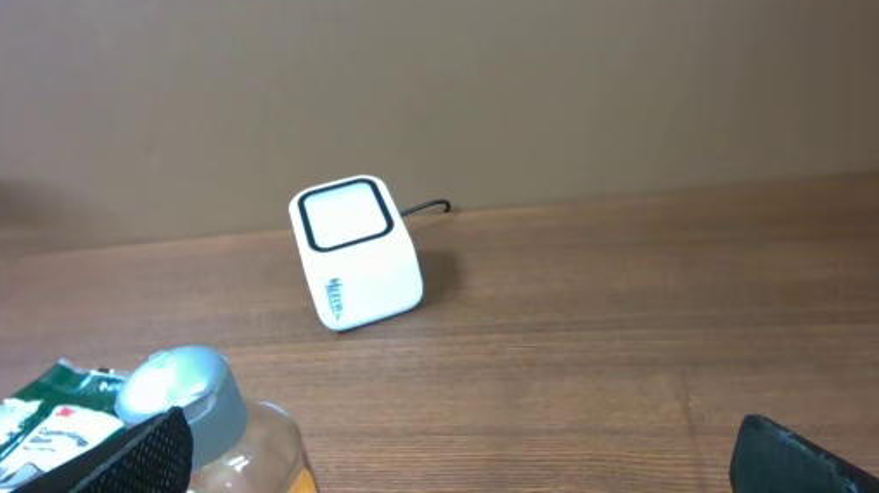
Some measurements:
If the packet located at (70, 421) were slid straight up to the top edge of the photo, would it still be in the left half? Yes
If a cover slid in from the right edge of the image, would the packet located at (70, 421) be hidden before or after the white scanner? After
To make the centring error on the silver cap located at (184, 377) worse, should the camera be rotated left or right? Right
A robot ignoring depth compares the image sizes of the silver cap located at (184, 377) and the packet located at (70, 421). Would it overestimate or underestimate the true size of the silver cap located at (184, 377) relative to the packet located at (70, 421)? Overestimate
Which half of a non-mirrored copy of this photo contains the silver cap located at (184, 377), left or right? Left
